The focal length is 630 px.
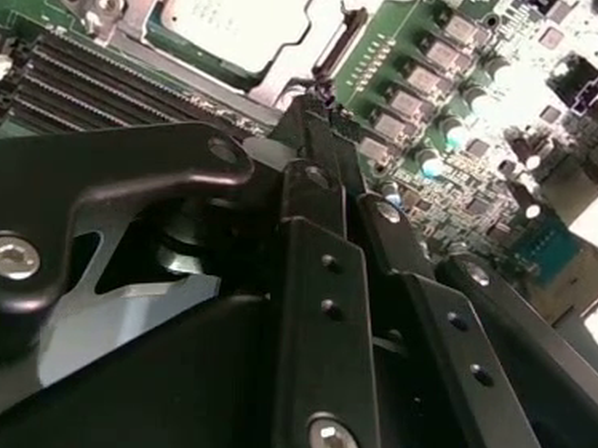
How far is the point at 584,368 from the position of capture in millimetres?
105

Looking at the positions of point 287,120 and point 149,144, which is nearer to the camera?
point 149,144

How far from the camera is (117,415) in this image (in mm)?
66

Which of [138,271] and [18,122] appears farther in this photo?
[18,122]

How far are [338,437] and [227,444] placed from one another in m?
0.01

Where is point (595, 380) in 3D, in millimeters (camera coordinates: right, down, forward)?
(46, 24, 103)

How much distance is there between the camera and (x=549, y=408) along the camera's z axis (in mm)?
99

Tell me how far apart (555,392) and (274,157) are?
0.07 m

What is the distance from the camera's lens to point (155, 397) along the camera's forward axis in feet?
0.23

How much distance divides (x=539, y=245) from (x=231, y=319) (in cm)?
20.4

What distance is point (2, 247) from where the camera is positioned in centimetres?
7.1

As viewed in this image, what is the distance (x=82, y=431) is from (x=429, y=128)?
0.630 feet

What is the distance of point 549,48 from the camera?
0.710 feet

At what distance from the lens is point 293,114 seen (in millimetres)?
155

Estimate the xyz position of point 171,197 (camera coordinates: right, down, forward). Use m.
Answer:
(-0.021, -0.004, 0.102)

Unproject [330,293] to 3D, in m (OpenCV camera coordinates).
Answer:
(0.004, 0.009, 0.087)

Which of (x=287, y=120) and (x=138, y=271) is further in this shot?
(x=287, y=120)

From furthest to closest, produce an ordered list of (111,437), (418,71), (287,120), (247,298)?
(418,71)
(287,120)
(247,298)
(111,437)

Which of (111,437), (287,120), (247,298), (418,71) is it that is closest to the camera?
(111,437)

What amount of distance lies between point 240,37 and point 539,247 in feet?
0.48

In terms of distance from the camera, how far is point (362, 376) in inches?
2.96

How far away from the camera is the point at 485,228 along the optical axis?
0.854 ft

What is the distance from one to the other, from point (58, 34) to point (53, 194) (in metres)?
0.14
